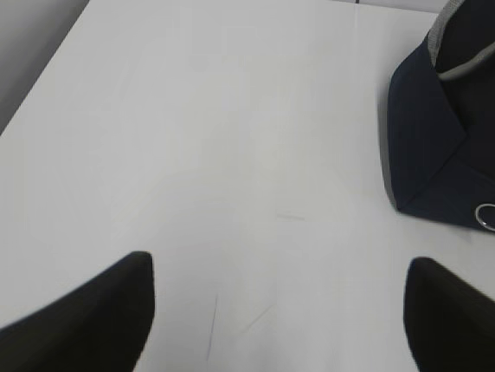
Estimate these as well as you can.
Input: Please state the horizontal and vertical adjustment that aligns the gripper's axis with the bag at [472, 122]. Answer in cm.
Output: 14.7 right; 0.5 up
Input: Along the approach axis only, how far from the fingertips to the bag at [472, 122] (cm)? Leave out the unit.
Output: 22.7
